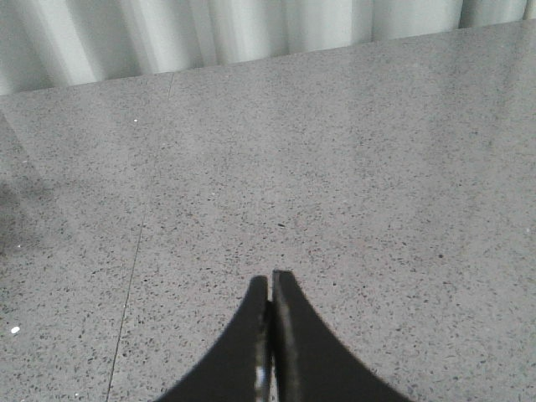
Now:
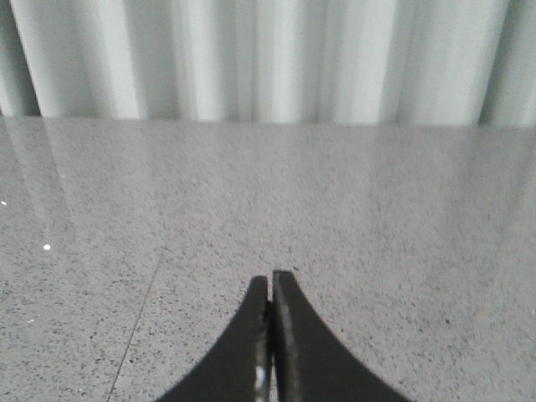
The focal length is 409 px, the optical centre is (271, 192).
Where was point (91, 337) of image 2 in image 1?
[80, 336]
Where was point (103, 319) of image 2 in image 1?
[89, 315]
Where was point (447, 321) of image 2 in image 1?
[440, 255]
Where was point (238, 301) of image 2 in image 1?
[225, 273]
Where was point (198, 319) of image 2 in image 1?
[186, 298]
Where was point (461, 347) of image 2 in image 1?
[457, 282]
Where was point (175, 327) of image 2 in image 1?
[164, 310]
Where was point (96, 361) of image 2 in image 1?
[89, 361]
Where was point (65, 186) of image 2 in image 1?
[28, 173]
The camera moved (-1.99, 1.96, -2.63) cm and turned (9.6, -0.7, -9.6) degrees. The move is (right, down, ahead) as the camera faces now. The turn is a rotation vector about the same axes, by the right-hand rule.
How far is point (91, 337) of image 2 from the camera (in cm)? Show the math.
In image 1: (80, 336)
Lens distortion: small
Corrected for the turn = (80, 336) rotated by (-9.6, 0.7, 9.6) degrees = (44, 380)
Disparity in x = 44 - 91 = -47 px
Pixels from centre = 44 - 271 = -227 px
Depth = (focal length × move right - pixels from centre × move ahead) / disparity = (409 × (-1.99) - (-227) × (-2.63)) / (-47) = (-813.91 - 597.01) / (-47) = -1410.92 / (-47) = 30.0 cm
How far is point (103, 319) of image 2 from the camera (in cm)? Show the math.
In image 1: (89, 315)
Lens distortion: small
Corrected for the turn = (89, 315) rotated by (-9.6, 0.7, 9.6) degrees = (59, 359)
Disparity in x = 59 - 103 = -44 px
Pixels from centre = 59 - 271 = -212 px
Depth = (focal length × move right - pixels from centre × move ahead) / disparity = (409 × (-1.99) - (-212) × (-2.63)) / (-44) = (-813.91 - 557.56) / (-44) = -1371.47 / (-44) = 31.2 cm
